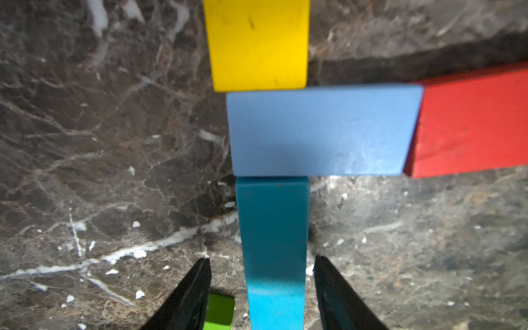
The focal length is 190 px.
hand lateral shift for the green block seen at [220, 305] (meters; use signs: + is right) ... -0.023
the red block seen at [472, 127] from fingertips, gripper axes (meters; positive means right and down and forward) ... [0.065, -0.071, -0.008]
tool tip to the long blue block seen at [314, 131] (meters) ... 0.071
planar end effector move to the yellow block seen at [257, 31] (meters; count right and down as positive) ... [-0.001, -0.095]
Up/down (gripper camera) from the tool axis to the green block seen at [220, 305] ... down
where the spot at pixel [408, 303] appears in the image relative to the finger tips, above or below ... below
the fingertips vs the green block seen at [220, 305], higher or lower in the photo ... higher
